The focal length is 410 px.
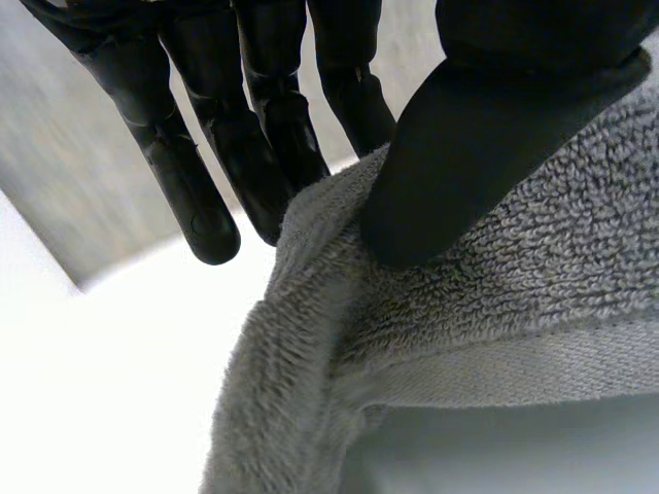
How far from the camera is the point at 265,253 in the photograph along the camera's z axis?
20.81 inches

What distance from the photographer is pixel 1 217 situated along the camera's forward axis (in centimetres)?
54.8

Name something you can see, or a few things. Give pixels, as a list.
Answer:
- towel [515,279]

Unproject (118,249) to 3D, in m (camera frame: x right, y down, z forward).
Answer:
(-0.355, -0.002, 0.674)

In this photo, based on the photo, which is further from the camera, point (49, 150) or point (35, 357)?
point (49, 150)

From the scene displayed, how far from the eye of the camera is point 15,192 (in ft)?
1.969

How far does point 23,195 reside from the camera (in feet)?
1.980

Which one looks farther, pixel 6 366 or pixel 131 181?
pixel 131 181

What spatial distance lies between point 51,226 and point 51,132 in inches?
5.73

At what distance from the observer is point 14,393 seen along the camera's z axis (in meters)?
0.417

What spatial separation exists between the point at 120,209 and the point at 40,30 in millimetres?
263

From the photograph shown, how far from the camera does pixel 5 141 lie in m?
0.575

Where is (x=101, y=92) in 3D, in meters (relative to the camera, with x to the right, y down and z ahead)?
(-0.338, -0.234, 0.591)

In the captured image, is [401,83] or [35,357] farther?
[401,83]

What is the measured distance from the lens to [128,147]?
2.059ft

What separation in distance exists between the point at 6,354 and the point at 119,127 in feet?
1.159

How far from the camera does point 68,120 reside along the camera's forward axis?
23.24 inches

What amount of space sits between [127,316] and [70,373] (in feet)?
0.295
